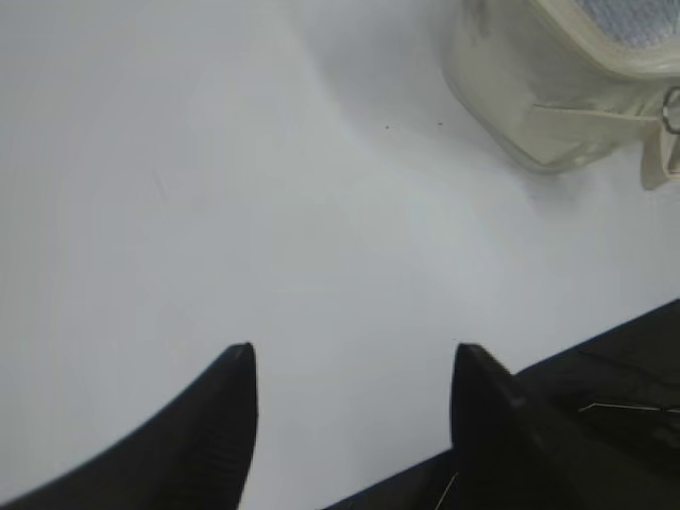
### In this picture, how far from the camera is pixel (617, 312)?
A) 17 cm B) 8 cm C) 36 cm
C

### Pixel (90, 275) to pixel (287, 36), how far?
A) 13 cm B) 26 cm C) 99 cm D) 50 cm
B

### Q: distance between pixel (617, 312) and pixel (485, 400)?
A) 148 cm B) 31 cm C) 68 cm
B

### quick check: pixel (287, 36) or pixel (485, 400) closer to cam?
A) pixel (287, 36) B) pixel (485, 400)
B

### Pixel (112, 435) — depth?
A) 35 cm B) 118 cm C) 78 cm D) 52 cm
A

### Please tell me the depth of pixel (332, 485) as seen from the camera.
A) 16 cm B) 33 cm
B

